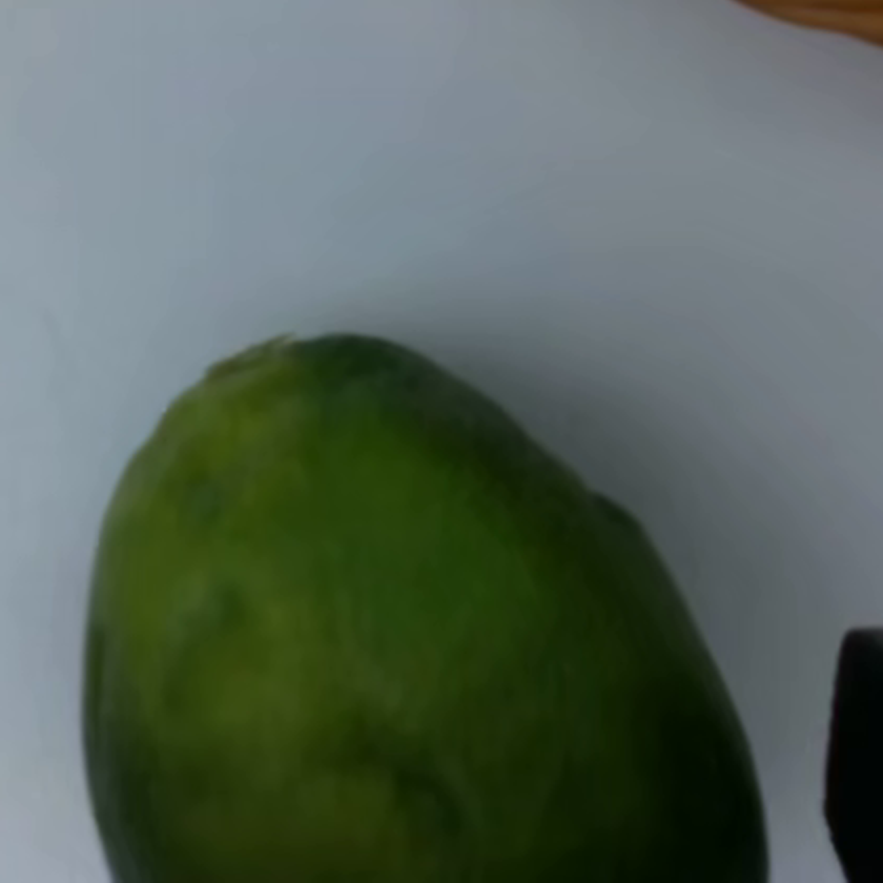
Input: Checking: how far is the green fruit from my camera right now? Tell me briefly.
Output: Roughly 10.8 cm.
Input: In the wrist camera image, what side-to-side and up-down translation aligns the tool tip with the green fruit? Answer in a sentence.
Output: You'd go 0.5 cm to the right and 1.1 cm up.
